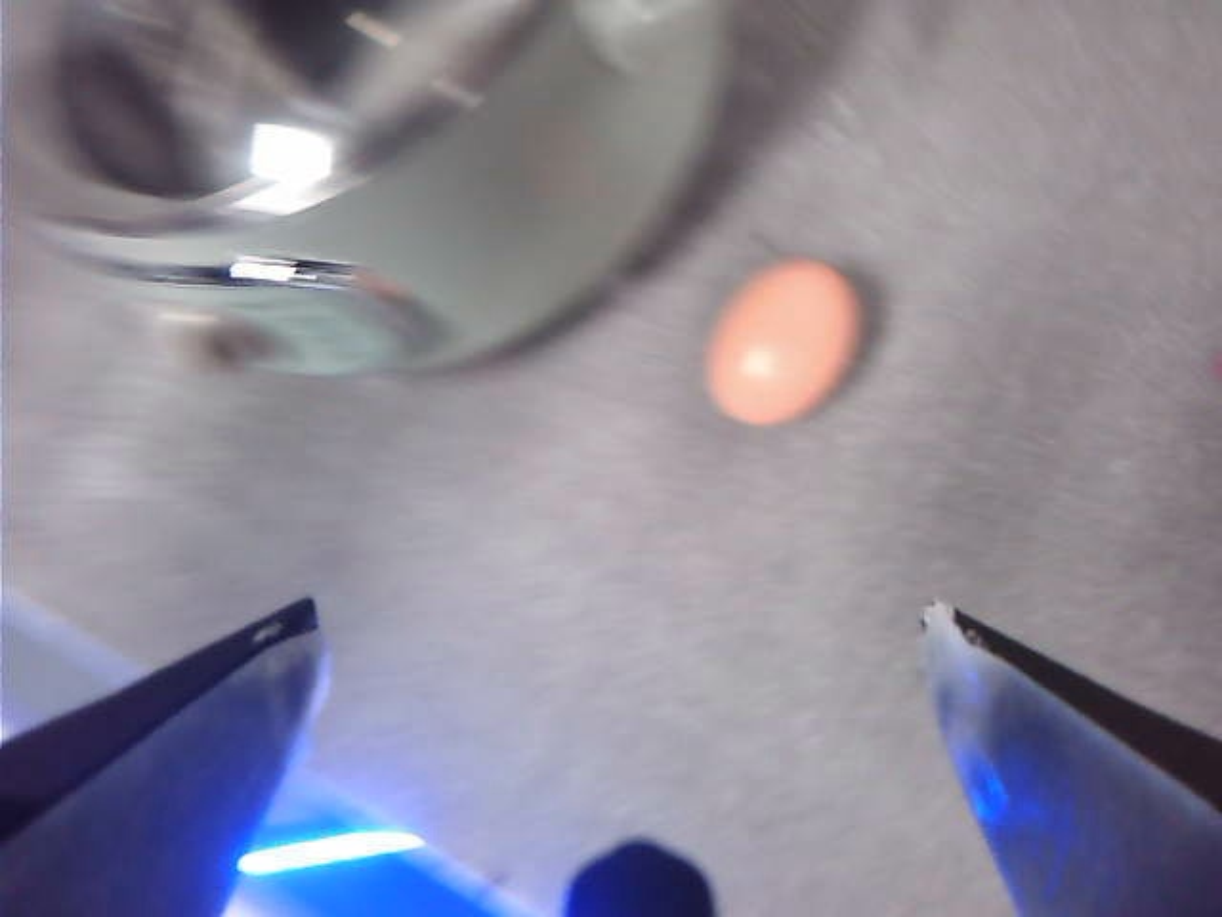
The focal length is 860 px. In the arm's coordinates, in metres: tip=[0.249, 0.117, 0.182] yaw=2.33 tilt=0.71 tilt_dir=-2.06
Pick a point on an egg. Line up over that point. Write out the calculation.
Egg: at (781, 341)
Where the gripper would land: (751, 675)
Error right in the image ≈ 0.018 m
Error up in the image ≈ 0.104 m
Image right, in the arm's axes = (cos(yaw), sin(yaw)) = (cos(2.33), sin(2.33)) = (-0.688, 0.725)
Image up, in the arm's axes = (-sin(yaw), cos(yaw)) = (-0.725, -0.688)
Move = error right × image right + error up × image up = 0.018 × (-0.688, 0.725) + 0.104 × (-0.725, -0.688) = (-0.088, -0.059) m
Goal = tip + move = (0.249, 0.117) + (-0.088, -0.059) = (0.161, 0.058) m
Distance to move = √((-0.088)² + (-0.059)²) = 0.106 m
Lined up before the move (within 0.02 m)? 0.106 ≥ 0.02, so no
